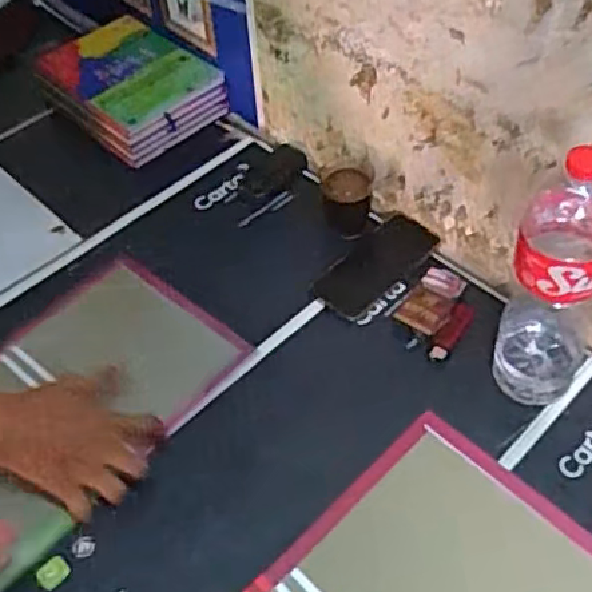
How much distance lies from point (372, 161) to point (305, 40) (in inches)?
7.01

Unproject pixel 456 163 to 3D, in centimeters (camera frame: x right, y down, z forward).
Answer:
(19.3, -15.8, 89.3)

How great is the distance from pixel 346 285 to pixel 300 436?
210 millimetres

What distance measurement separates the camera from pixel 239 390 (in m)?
0.875

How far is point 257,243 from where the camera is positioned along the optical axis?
102.6 cm

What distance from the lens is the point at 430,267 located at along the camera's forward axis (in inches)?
37.47

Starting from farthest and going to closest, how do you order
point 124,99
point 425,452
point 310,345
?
1. point 124,99
2. point 310,345
3. point 425,452

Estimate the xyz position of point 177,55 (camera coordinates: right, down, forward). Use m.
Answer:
(-0.184, -0.380, 1.208)

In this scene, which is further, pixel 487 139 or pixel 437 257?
pixel 437 257

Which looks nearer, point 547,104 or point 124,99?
point 547,104

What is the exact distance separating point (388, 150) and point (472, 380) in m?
0.324

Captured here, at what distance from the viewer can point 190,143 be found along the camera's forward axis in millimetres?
1167

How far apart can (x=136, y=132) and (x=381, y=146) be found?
0.362m

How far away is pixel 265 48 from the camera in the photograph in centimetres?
105.3

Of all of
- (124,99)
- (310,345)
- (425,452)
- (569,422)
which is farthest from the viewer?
(124,99)

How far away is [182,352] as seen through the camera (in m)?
0.922

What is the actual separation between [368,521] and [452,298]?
30.8 centimetres

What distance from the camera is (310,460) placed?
0.821m

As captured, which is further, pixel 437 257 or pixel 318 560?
pixel 437 257

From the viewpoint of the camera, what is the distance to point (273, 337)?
2.983 ft

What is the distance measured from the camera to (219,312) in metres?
0.955

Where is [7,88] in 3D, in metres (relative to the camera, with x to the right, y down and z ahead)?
(-0.465, -0.337, 1.266)

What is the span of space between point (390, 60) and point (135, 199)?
414 millimetres
